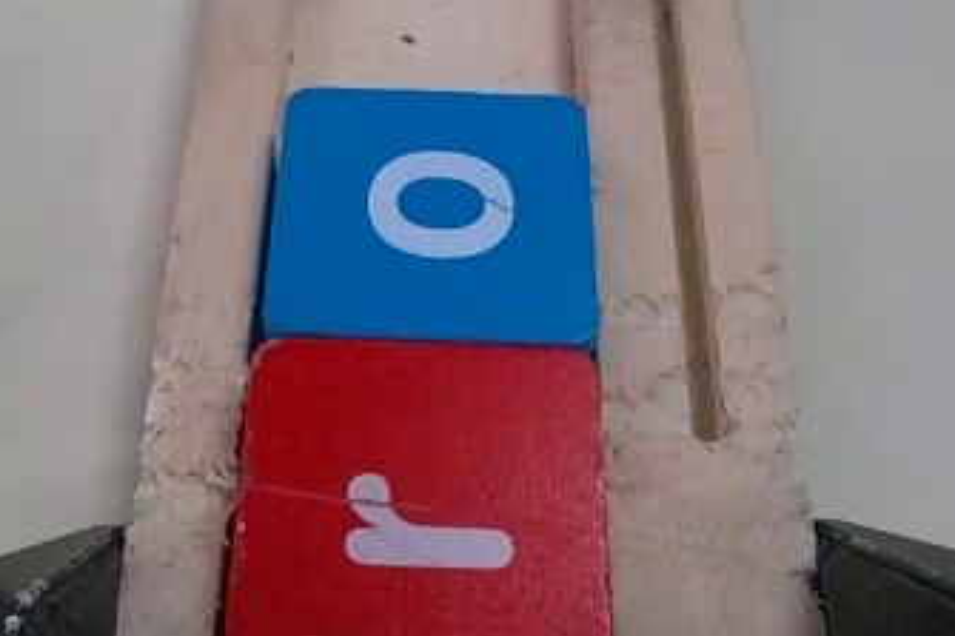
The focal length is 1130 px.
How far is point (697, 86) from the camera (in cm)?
12.1
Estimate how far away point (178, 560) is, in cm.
9.9
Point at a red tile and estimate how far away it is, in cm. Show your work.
Pixel: (423, 526)
Opposite edges: (237, 517), (605, 531)
Size in pixels = sqrt((605 - 237)^2 + (531 - 517)^2) = 368 px
Actual size ≈ 3.1 cm
Distance from the camera = focal length * actual size / size in pixels = 1130 * 3.1 / 368 = 9.5 cm
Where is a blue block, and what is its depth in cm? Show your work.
Pixel: (429, 206)
Opposite edges: (274, 212), (590, 221)
Size in pixels = sqrt((590 - 274)^2 + (221 - 212)^2) = 316 px
Actual size ≈ 3.0 cm
Distance from the camera = focal length * actual size / size in pixels = 1130 * 3.0 / 316 = 10.7 cm
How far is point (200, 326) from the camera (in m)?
0.11
